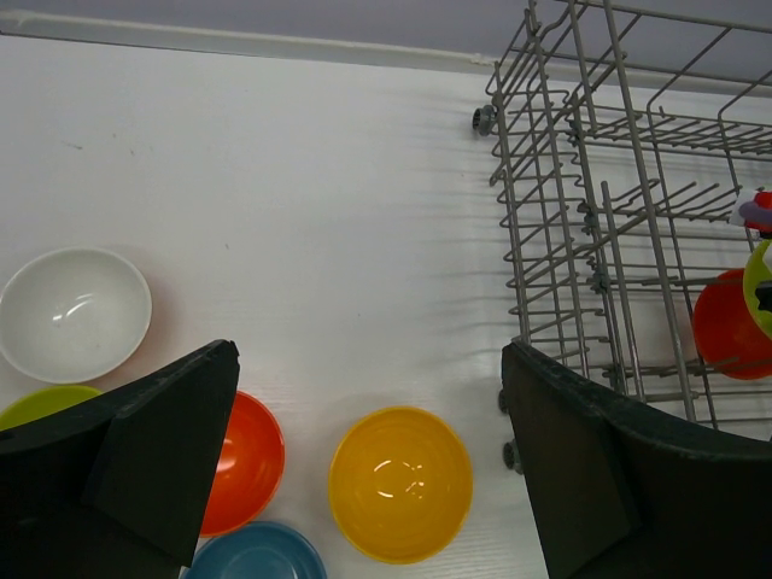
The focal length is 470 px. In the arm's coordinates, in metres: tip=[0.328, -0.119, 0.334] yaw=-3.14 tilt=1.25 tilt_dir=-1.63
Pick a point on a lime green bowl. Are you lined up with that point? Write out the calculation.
Lime green bowl: at (54, 398)
Spot straight below the gripper: (318, 428)
Error right in the image ~ -0.214 m
Error up in the image ~ 0.016 m
Image right, in the arm's axes = (cos(yaw), sin(yaw)) = (cos(-3.14), sin(-3.14)) = (-1.000, -0.002)
Image up, in the arm's axes = (-sin(yaw), cos(yaw)) = (0.002, -1.000)
Move = error right * image right + error up * image up = -0.214 * (-1.000, -0.002) + 0.016 * (0.002, -1.000) = (0.214, -0.016) m
New position = tip + move = (0.328, -0.119) + (0.214, -0.016) = (0.542, -0.135) m
Length of the move = sqrt(0.214**2 + (-0.016)**2) = 0.215 m
Lined up (within 0.02 m)? 0.215 >= 0.02, so no
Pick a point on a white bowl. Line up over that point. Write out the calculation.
White bowl: at (76, 308)
Spot straight below the gripper: (318, 428)
Error right in the image ~ -0.220 m
Error up in the image ~ 0.098 m
Image right, in the arm's axes = (cos(yaw), sin(yaw)) = (cos(-3.14), sin(-3.14)) = (-1.000, -0.002)
Image up, in the arm's axes = (-sin(yaw), cos(yaw)) = (0.002, -1.000)
Move = error right * image right + error up * image up = -0.220 * (-1.000, -0.002) + 0.098 * (0.002, -1.000) = (0.220, -0.098) m
New position = tip + move = (0.328, -0.119) + (0.220, -0.098) = (0.548, -0.217) m
Length of the move = sqrt(0.220**2 + (-0.098)**2) = 0.241 m
Lined up before the move (within 0.02 m)? 0.241 >= 0.02, so no
